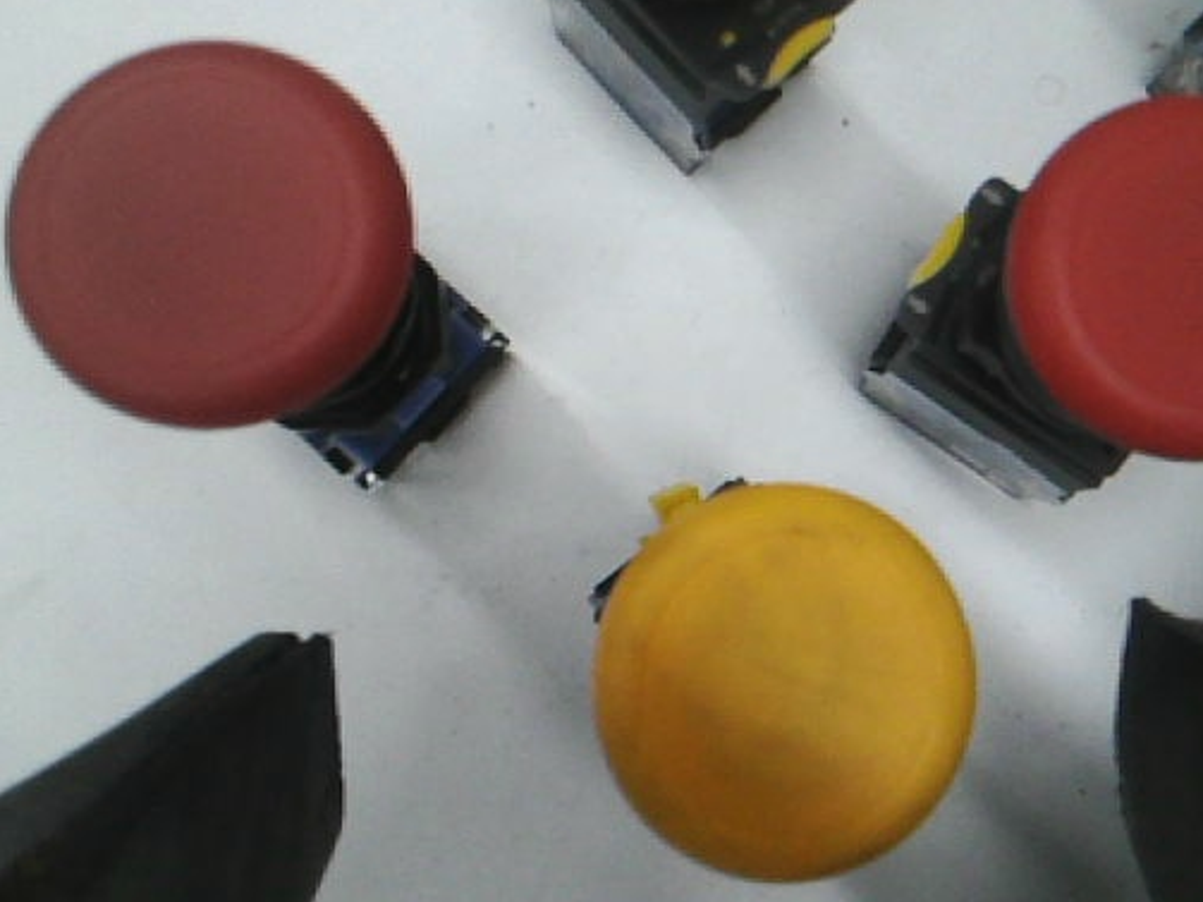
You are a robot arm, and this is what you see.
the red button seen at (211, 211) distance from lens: 113 mm
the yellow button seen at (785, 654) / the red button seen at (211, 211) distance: 70 mm
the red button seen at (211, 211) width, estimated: 37 mm
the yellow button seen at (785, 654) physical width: 37 mm
